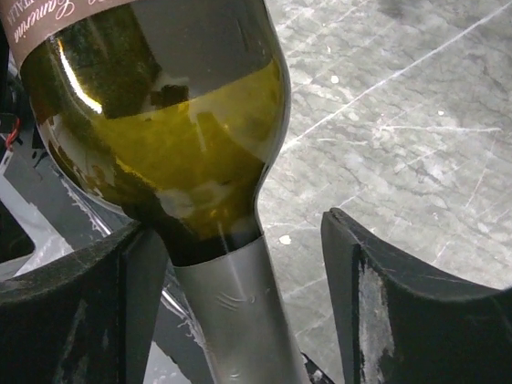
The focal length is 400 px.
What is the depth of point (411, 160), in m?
0.34
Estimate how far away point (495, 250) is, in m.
0.32
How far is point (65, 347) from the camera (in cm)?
6.6
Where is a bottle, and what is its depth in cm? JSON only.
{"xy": [141, 35], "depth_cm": 9.4}
